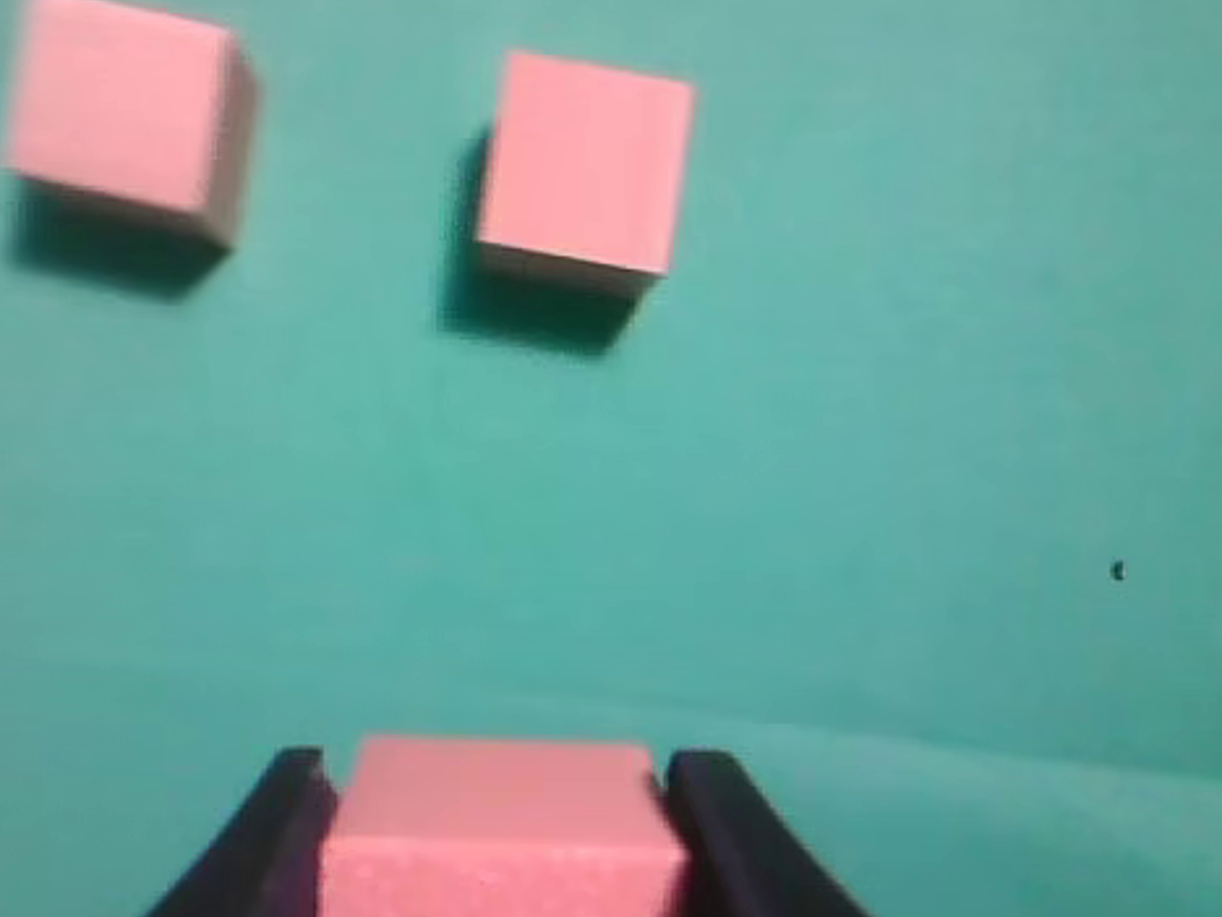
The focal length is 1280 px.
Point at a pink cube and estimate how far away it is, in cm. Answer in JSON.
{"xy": [131, 116], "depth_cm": 20.1}
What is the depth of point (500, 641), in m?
0.236
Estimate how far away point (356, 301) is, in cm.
23.4
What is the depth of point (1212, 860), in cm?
23.9
